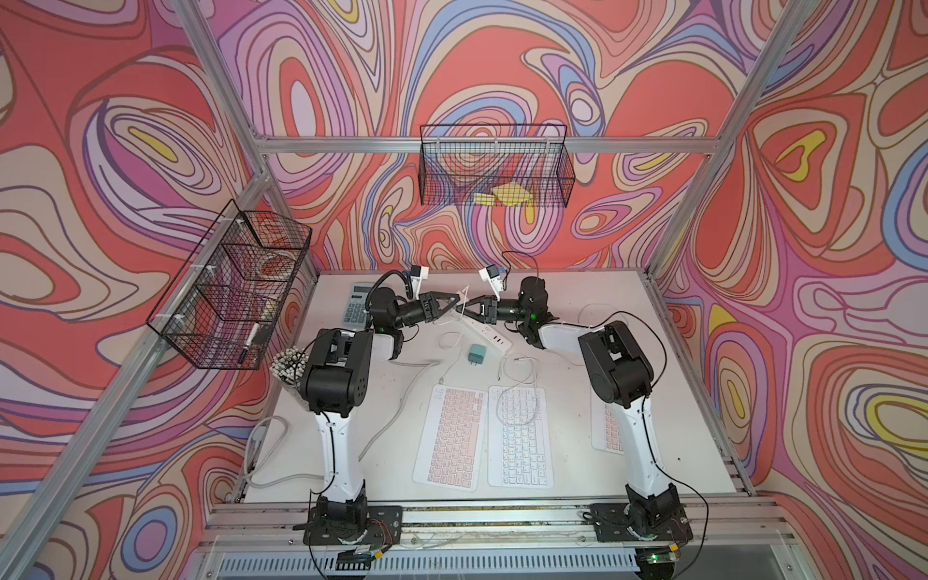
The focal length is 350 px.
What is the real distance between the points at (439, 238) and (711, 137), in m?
0.793
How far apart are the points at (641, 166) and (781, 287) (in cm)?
45.8
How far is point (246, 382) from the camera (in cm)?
90.3
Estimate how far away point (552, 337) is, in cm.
78.3
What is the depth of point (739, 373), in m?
0.872
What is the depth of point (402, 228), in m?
1.143
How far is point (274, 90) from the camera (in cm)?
82.6
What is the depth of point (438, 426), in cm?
88.7
